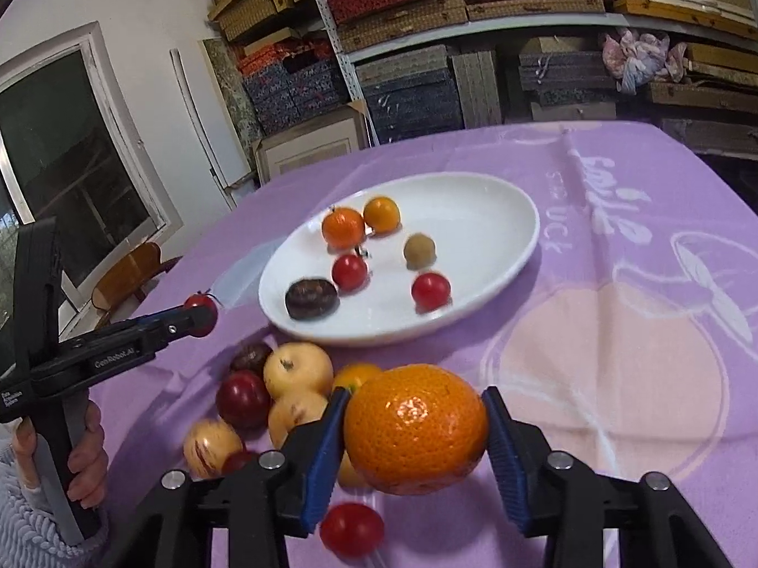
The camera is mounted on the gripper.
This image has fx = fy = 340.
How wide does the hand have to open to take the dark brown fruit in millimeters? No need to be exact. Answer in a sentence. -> The dark brown fruit is roughly 44 mm across.
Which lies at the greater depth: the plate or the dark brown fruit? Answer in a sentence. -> From the camera's viewpoint, the farther of the plate and the dark brown fruit is the plate.
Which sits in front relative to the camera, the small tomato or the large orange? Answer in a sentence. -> When the small tomato and the large orange are compared by distance to the camera, the closer is the large orange.
